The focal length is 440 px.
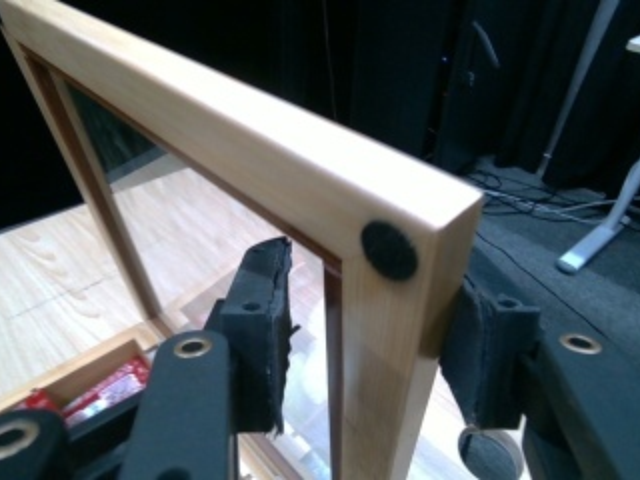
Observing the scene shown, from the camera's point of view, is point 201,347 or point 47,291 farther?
point 47,291

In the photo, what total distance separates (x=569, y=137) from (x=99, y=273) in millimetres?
1952

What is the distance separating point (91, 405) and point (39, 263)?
25.9 centimetres

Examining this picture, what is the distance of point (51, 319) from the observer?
42.2cm

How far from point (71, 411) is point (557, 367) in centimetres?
32.3

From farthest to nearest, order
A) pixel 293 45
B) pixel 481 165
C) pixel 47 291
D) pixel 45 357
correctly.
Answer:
pixel 481 165 → pixel 293 45 → pixel 47 291 → pixel 45 357

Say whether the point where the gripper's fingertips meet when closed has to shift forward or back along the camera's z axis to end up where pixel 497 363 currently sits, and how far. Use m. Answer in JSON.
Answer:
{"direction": "back", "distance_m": 0.038}

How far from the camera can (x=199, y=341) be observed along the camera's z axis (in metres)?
0.069

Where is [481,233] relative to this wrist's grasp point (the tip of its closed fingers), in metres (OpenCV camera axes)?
(0.617, -0.036, 1.573)

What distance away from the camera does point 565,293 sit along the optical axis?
1.436 meters

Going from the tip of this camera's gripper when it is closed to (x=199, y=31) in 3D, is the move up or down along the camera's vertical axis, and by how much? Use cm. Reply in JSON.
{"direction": "up", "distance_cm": 62.1}

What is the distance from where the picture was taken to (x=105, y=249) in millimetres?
510

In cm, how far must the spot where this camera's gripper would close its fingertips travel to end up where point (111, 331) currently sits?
37.6

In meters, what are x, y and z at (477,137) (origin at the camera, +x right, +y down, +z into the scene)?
(0.686, -0.449, 1.891)

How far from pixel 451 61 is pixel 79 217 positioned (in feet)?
4.177

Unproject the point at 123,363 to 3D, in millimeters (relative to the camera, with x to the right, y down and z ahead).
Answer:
(-146, 92, 321)

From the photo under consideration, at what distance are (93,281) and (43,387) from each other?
201 mm

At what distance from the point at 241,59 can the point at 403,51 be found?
0.526 metres

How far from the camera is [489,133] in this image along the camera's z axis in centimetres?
198.2

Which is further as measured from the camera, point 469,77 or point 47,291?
point 469,77

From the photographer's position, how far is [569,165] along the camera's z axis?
1890mm

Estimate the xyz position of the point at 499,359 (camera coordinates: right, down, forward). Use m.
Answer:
(0.031, 0.020, 0.074)

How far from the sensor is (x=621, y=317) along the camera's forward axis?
1357 mm

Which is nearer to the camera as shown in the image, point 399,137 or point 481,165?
point 399,137

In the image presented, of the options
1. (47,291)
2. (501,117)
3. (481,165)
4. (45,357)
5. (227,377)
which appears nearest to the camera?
(227,377)

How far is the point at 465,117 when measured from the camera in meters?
1.684

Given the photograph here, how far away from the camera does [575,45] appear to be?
1702mm
